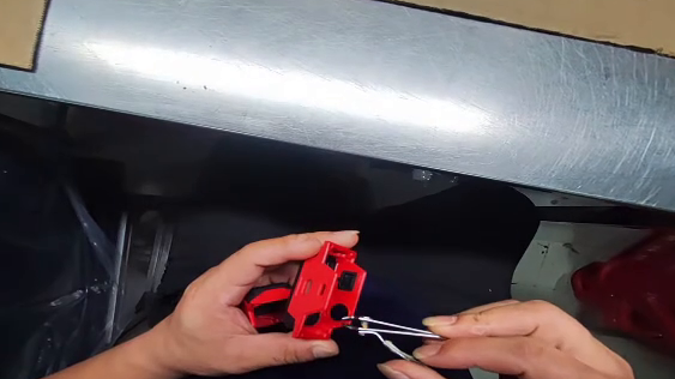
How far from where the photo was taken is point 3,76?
0.779 ft

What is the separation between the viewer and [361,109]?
0.26m

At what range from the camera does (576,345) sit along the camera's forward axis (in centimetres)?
16.0

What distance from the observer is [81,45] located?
246 mm

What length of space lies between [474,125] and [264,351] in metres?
0.23

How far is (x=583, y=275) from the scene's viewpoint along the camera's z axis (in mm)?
1123

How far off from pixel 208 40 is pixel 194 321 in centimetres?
22.8

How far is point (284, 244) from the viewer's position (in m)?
0.18

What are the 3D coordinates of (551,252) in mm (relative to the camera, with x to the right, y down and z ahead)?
(615, 250, 1146)

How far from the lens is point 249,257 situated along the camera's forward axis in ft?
0.60

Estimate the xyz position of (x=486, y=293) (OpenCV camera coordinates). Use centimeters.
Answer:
(18.3, 17.2, 47.1)

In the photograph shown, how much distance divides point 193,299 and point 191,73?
18.8 centimetres

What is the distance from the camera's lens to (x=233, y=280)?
184mm

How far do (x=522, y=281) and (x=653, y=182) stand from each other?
0.97 meters

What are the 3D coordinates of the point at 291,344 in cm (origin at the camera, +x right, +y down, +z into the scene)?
(-2.3, 10.6, 18.1)

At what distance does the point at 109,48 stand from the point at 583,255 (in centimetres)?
132.6

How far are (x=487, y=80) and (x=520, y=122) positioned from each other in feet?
0.14

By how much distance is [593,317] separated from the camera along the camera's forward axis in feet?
3.54
